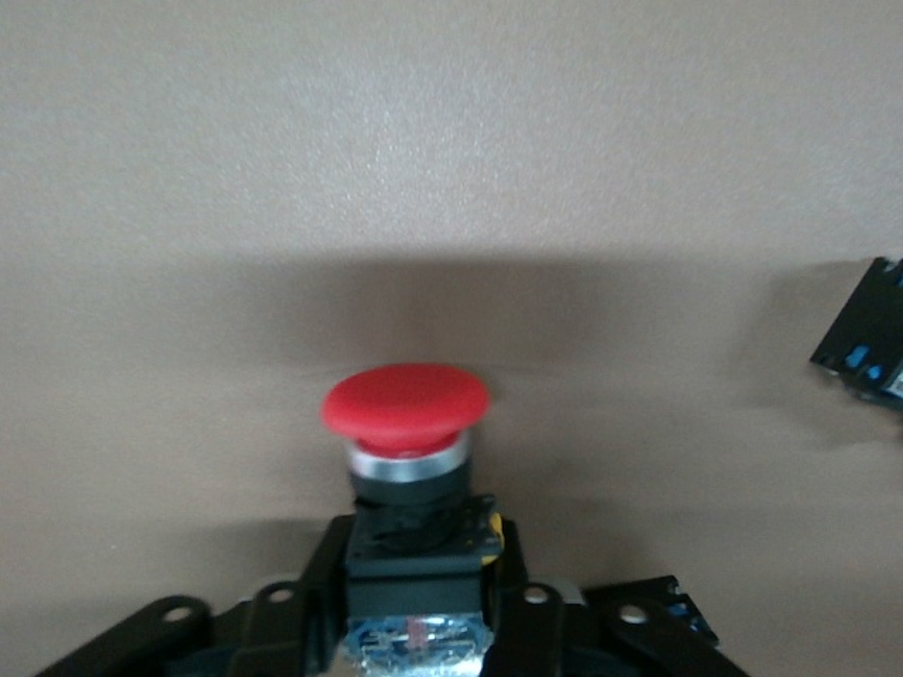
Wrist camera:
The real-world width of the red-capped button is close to 3.8 cm.
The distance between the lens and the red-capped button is 12.2 cm.
